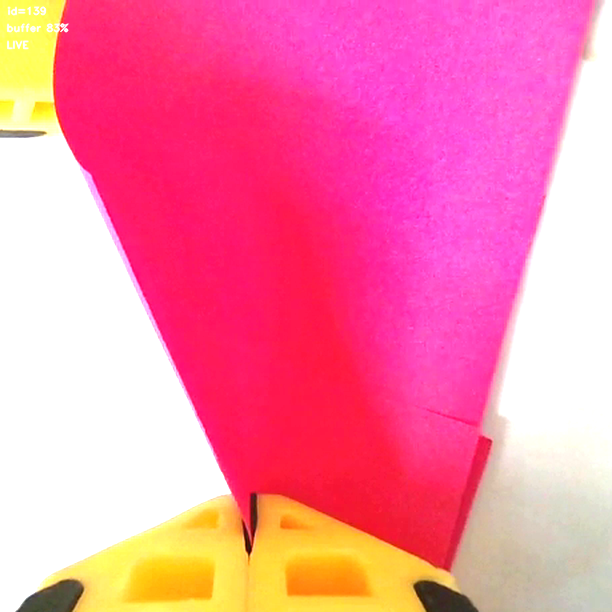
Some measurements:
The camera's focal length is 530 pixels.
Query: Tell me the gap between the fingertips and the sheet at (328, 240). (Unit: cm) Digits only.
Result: 5.2
